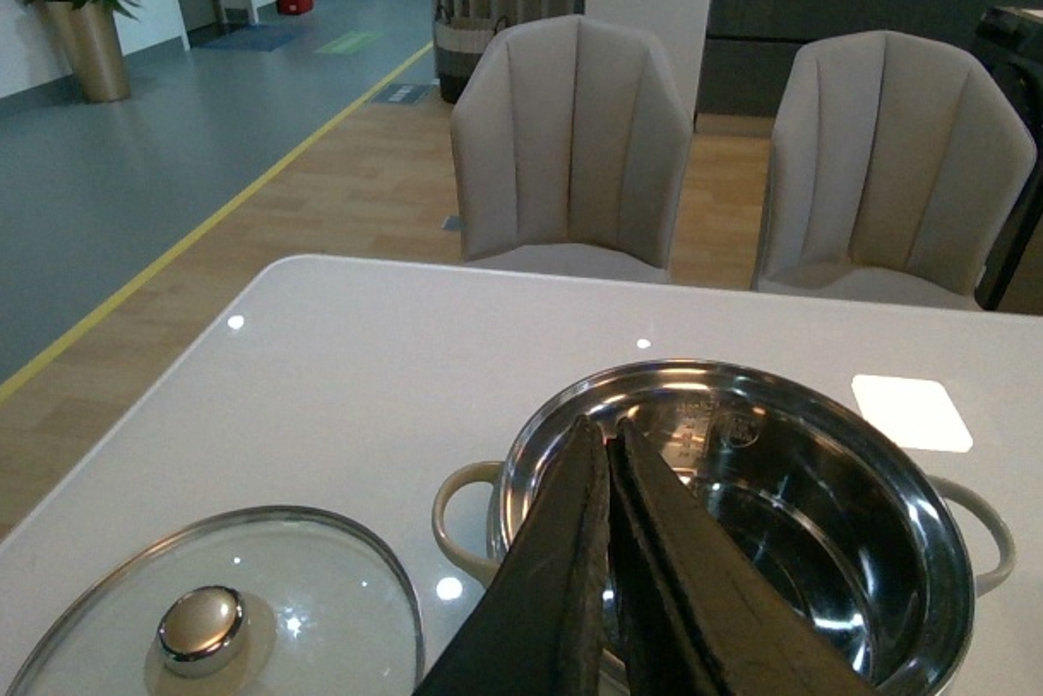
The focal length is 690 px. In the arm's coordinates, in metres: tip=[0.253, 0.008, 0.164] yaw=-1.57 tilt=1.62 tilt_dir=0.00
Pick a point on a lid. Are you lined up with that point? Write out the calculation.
Lid: at (223, 626)
Where the gripper would land if it went straight down: below the image
Error right in the image ≈ -0.175 m
Error up in the image ≈ 0.172 m
Image right, in the arm's axes = (cos(yaw), sin(yaw)) = (cos(-1.57), sin(-1.57)) = (0.001, -1.000)
Image up, in the arm's axes = (-sin(yaw), cos(yaw)) = (1.000, 0.001)
Move = error right · image right + error up · image up = -0.175 · (0.001, -1.000) + 0.172 · (1.000, 0.001) = (0.172, 0.175) m
Goal = tip + move = (0.253, 0.008) + (0.172, 0.175) = (0.425, 0.183) m
Length of the move = √(0.172² + 0.175²) = 0.245 m
Lined up (within 0.02 m)? 0.245 ≥ 0.02, so no
